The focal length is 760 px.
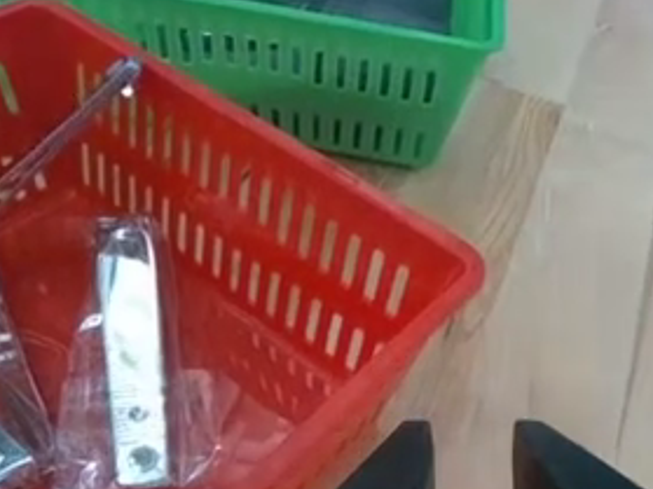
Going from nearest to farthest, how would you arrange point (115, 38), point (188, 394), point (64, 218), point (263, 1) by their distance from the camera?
point (188, 394), point (115, 38), point (64, 218), point (263, 1)

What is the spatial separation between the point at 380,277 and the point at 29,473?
0.087 metres

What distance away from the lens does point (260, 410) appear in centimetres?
19.3

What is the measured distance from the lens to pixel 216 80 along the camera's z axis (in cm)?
25.8

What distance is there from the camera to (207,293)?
8.71 inches

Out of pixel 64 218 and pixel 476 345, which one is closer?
pixel 476 345

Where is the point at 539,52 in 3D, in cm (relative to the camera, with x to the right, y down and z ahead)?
(9.7, -8.7, 34.5)

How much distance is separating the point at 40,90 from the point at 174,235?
5.6cm

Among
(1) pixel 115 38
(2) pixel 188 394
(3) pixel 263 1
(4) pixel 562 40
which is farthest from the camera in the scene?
(4) pixel 562 40

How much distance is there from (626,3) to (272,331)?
287mm

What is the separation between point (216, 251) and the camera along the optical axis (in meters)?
0.215

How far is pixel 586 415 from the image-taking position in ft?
0.655

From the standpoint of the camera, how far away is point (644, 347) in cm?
21.9

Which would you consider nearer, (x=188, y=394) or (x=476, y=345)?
(x=188, y=394)

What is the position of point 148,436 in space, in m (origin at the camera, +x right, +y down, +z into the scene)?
(-0.041, 0.045, 0.177)

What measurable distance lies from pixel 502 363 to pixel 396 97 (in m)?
0.093

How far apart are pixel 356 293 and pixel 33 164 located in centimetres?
9.2

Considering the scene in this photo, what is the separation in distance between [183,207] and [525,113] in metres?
0.156

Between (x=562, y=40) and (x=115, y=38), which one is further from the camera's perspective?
(x=562, y=40)

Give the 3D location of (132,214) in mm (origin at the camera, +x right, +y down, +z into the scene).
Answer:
(-54, -8, 223)

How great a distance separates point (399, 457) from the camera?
0.290 ft

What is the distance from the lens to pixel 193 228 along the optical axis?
8.56 inches

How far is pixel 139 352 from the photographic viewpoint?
0.628ft
